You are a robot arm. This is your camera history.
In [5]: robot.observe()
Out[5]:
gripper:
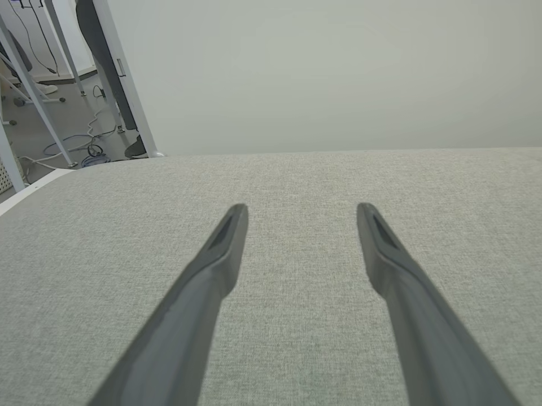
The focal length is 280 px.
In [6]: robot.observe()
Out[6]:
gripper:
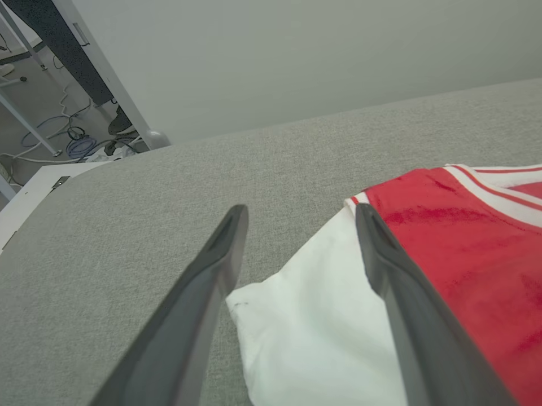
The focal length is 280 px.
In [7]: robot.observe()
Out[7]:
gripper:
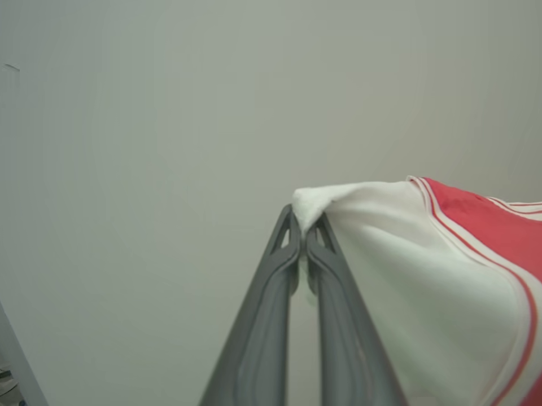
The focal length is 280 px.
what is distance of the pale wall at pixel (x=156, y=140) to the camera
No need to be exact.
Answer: 0.35m
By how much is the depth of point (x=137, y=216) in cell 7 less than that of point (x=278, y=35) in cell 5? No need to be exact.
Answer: 0.16m
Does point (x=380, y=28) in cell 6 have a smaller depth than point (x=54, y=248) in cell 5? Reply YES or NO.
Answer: NO
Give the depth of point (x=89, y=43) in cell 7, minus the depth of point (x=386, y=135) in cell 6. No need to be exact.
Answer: 0.12m
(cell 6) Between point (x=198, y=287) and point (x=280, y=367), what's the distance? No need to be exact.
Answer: 0.09m
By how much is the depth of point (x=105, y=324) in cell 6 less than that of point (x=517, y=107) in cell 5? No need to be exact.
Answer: 0.33m
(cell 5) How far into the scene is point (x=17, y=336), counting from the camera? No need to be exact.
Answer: 0.19m
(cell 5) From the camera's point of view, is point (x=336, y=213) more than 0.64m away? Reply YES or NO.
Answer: NO
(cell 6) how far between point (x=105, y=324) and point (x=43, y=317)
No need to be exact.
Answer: 0.06m
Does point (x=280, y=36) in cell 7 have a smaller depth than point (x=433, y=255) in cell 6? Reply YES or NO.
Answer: NO
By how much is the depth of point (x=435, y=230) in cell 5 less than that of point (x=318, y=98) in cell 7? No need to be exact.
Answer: 0.12m
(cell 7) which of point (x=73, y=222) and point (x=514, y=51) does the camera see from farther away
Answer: point (x=514, y=51)
